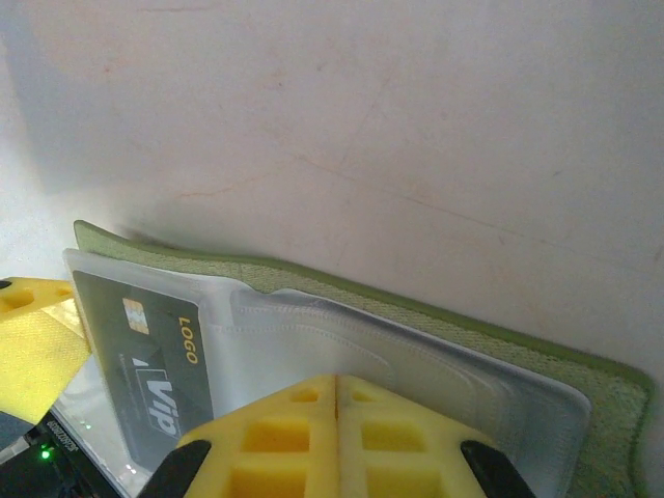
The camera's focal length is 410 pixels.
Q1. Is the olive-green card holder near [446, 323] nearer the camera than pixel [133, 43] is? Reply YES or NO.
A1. YES

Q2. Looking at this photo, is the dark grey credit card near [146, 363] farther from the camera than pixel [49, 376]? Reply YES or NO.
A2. NO

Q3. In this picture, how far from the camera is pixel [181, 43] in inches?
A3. 3.9

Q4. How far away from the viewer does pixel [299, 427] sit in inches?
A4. 2.8

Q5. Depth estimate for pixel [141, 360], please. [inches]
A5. 5.0

